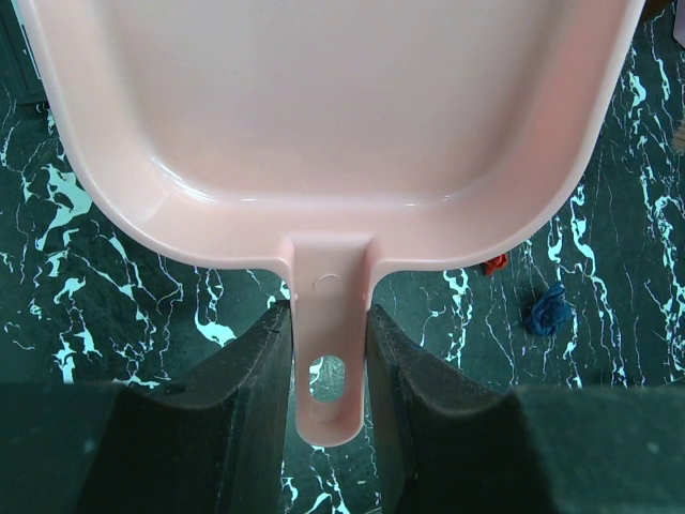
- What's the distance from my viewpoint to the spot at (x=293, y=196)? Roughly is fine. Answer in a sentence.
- The camera's distance to the spot at (x=293, y=196) comes out to 141 mm.
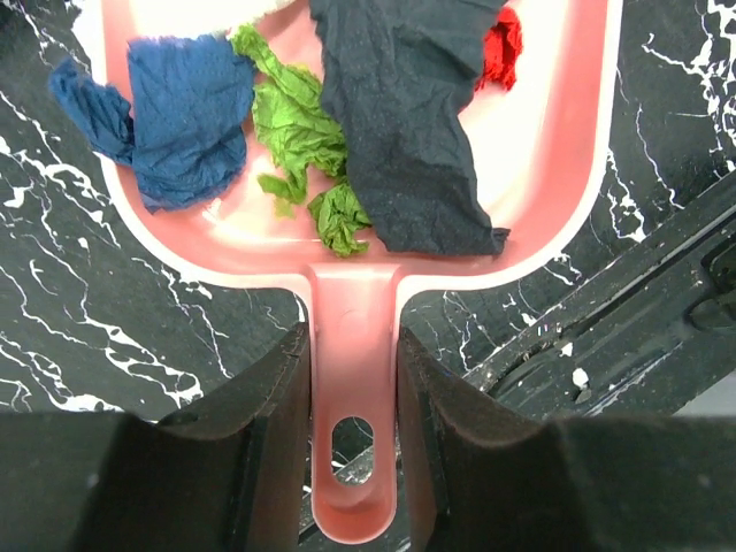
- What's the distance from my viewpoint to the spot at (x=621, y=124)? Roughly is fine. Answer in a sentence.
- The camera's distance to the spot at (x=621, y=124) comes out to 320 mm.
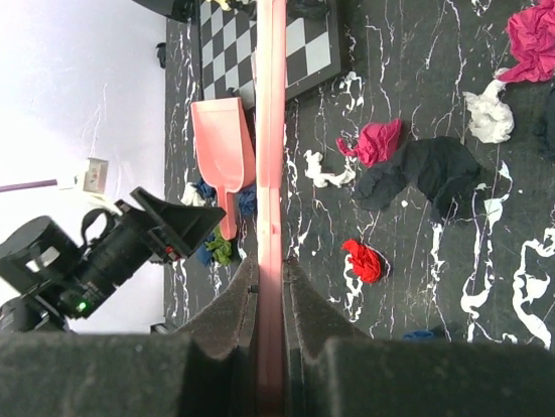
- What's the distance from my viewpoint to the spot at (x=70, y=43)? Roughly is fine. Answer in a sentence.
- The camera's distance to the spot at (x=70, y=43) comes out to 772 mm.
